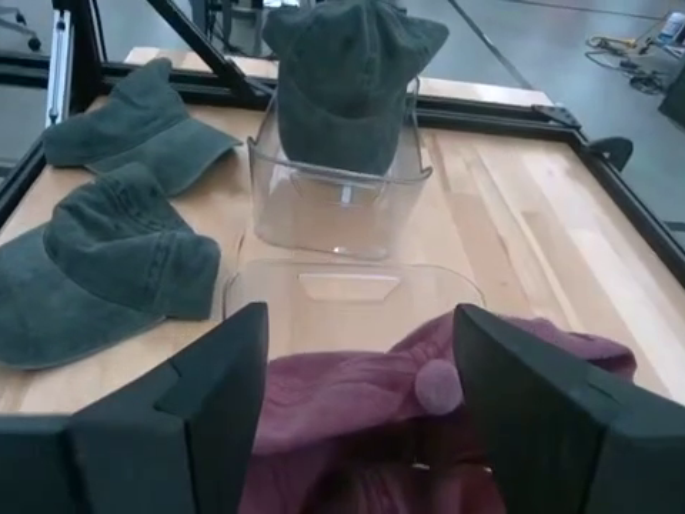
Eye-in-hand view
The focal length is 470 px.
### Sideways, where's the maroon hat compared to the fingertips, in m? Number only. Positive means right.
0.013

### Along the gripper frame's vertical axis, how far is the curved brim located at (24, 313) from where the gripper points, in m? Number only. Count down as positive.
0.099

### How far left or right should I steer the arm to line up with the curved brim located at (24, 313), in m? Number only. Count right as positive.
-0.219

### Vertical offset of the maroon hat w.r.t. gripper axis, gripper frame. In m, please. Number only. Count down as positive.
0.091

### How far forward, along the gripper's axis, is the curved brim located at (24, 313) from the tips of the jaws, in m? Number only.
0.205

